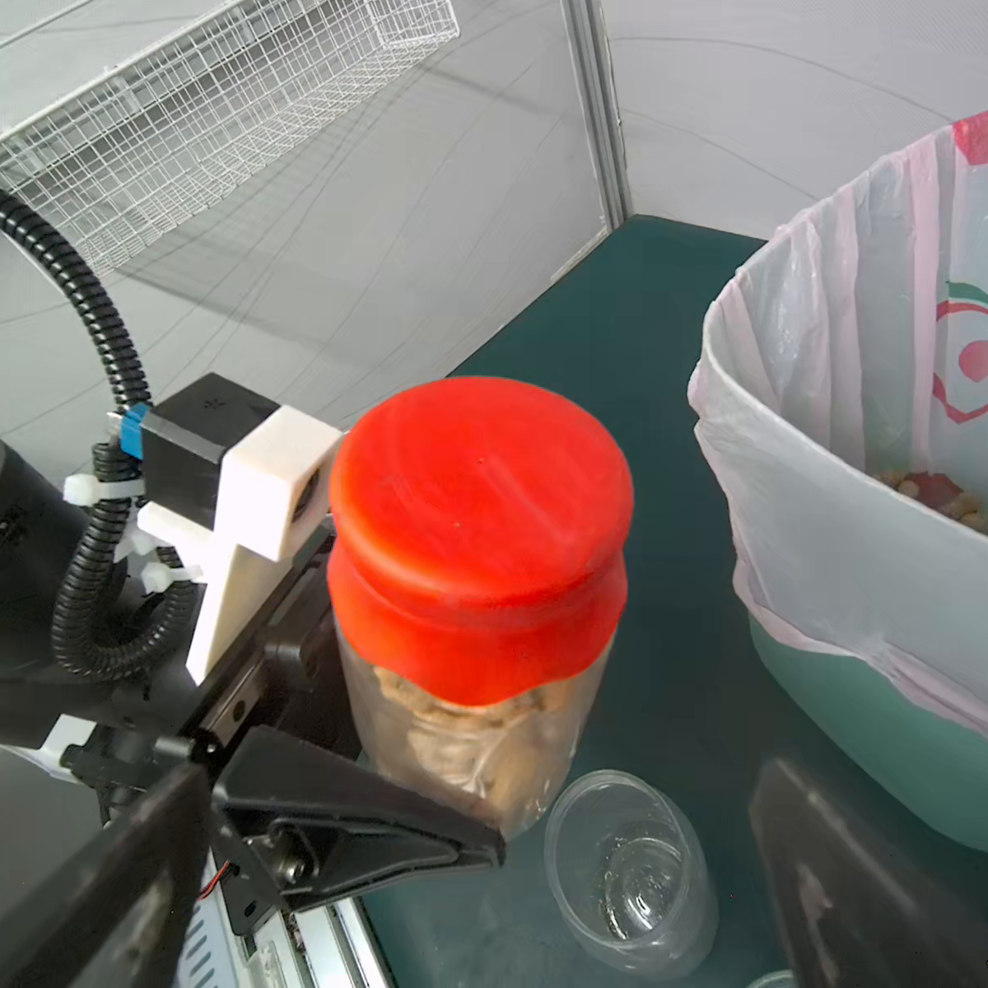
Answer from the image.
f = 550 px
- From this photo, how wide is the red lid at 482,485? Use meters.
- roughly 0.050 m
